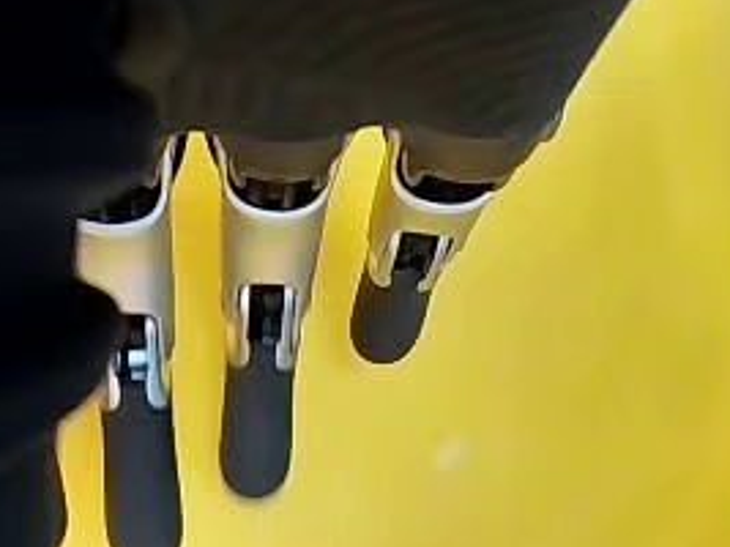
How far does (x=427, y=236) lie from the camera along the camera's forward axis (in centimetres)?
13.9

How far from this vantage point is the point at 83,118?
0.185 ft

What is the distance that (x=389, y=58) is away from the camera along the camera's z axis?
8.0cm

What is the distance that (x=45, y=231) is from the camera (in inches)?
2.23

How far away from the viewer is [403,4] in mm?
74

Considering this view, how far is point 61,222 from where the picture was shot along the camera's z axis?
58mm

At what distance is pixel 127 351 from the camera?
13.8 cm

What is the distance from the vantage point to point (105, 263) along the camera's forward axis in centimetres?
12.0

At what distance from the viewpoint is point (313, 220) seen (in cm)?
13.4
